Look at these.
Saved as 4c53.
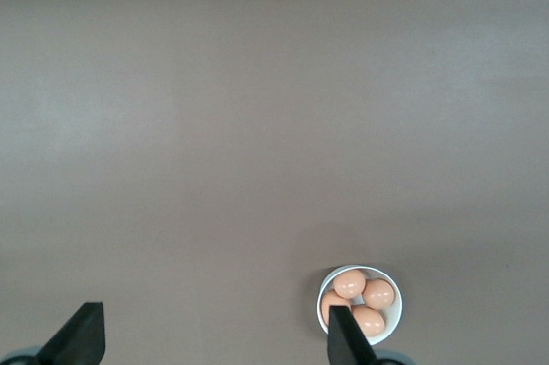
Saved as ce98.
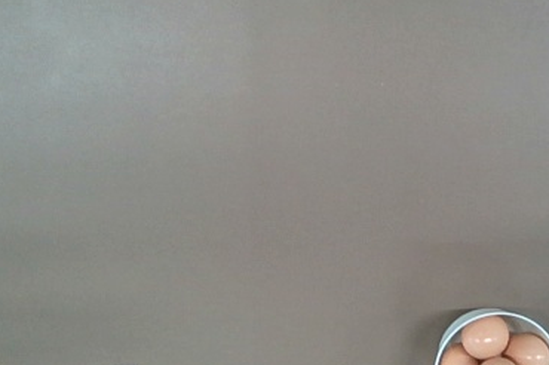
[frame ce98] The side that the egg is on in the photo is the right.
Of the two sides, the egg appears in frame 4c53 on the right.
